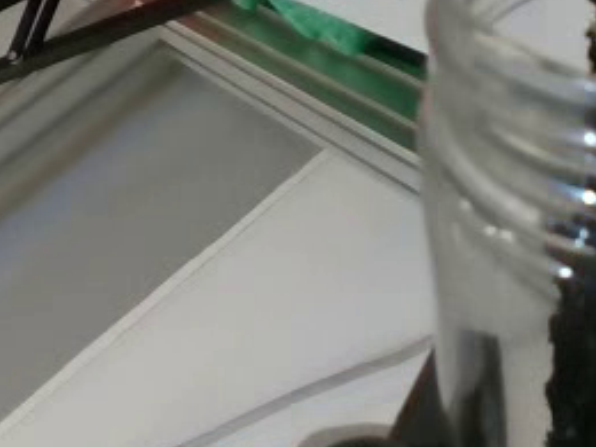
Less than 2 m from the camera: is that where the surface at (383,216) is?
yes
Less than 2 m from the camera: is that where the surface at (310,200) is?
yes
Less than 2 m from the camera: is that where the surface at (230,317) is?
yes
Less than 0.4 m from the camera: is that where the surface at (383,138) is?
no
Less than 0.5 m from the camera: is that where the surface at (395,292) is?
no
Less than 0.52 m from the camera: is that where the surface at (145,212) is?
no
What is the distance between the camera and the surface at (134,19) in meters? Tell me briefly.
The surface at (134,19) sits about 0.873 m away.
